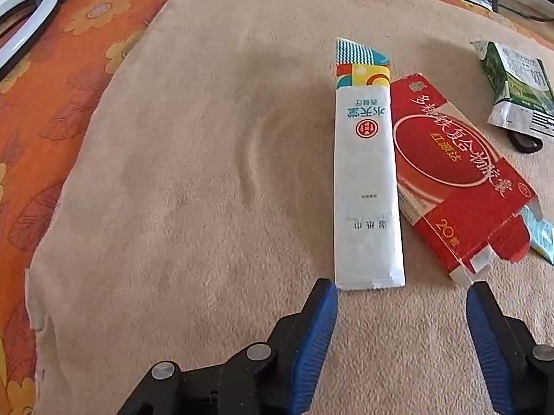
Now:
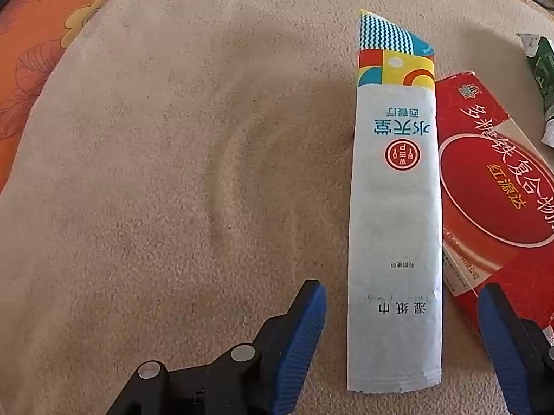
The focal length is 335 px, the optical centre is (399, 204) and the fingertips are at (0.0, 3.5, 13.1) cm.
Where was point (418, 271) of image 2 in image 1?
[380, 200]
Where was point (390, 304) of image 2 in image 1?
[361, 222]
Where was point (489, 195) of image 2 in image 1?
[431, 153]
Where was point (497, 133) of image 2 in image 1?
[438, 112]
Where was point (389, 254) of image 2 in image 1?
[360, 191]
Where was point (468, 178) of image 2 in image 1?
[415, 142]
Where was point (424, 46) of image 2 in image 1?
[382, 58]
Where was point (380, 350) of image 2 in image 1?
[357, 256]
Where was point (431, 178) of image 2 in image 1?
[387, 143]
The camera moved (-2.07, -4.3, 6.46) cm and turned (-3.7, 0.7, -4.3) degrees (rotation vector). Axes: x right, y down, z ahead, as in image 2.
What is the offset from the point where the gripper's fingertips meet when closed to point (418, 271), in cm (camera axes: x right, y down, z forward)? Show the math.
Match in image 1: (380, 200)
Lens distortion: small
Without the rotation = (380, 200) rotated by (3.7, -0.7, 4.3) degrees = (377, 177)
Disparity in y = 177 − 271 = -94 px
Pixels from centre = 177 − 204 = -27 px
Depth = (focal length × move down − pixels from centre × move ahead) / disparity = (335 × (-4.3) − (-27) × 6.46) / (-94) = (-1440.5 − (-174.42)) / (-94) = -1266.08 / (-94) = 13.5 cm
Right of the camera = (x − centre x) × depth / focal length = (418 − 399) × 13.5 / 335 = 0.8 cm
Down from the camera = (y − centre y) × depth / focal length = (271 − 204) × 13.5 / 335 = 2.7 cm
From the fingertips = (right, down, depth) − fingertips = (0.8, 2.7, 13.5) − (0.0, 3.5, 13.1) = (0.8, -0.8, 0.4) cm
Between the fingers? maybe
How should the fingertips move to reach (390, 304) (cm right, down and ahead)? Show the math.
Match in image 1: (361, 222)
Lens distortion: small
Without the rotation = (361, 222) rotated by (3.7, -0.7, 4.3) degrees = (356, 197)
Disparity in y = 197 − 304 = -107 px
Pixels from centre = 197 − 204 = -7 px
Depth = (focal length × move down − pixels from centre × move ahead) / disparity = (335 × (-4.3) − (-7) × 6.46) / (-107) = (-1440.5 − (-45.22)) / (-107) = -1395.28 / (-107) = 13.0 cm
Right of the camera = (x − centre x) × depth / focal length = (390 − 399) × 13.0 / 335 = -0.3 cm
Down from the camera = (y − centre y) × depth / focal length = (304 − 204) × 13.0 / 335 = 3.9 cm
From the fingertips = (right, down, depth) − fingertips = (-0.3, 3.9, 13.0) − (0.0, 3.5, 13.1) = (-0.3, 0.4, -0.1) cm
Between the fingers? yes
